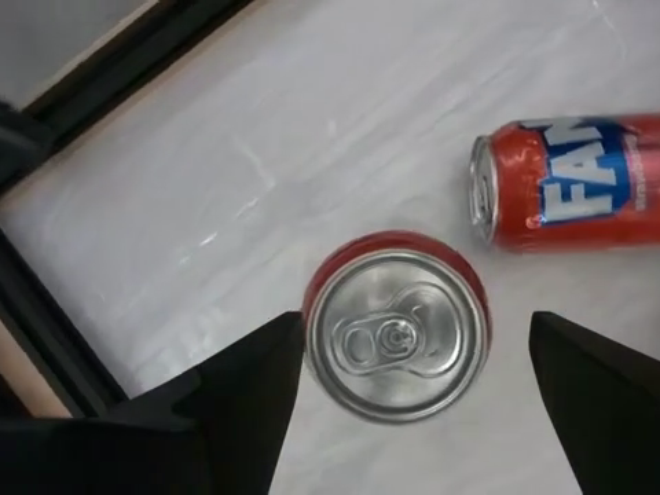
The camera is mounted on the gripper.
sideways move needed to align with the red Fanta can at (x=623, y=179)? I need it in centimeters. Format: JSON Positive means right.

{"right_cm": 9.6}

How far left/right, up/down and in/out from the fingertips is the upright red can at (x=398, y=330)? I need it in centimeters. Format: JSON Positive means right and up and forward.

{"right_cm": -0.2, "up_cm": -1.3, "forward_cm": 2.2}

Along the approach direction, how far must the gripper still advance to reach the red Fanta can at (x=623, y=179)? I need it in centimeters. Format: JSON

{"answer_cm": 9.1}

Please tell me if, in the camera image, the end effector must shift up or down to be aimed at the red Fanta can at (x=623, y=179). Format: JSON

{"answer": "up"}

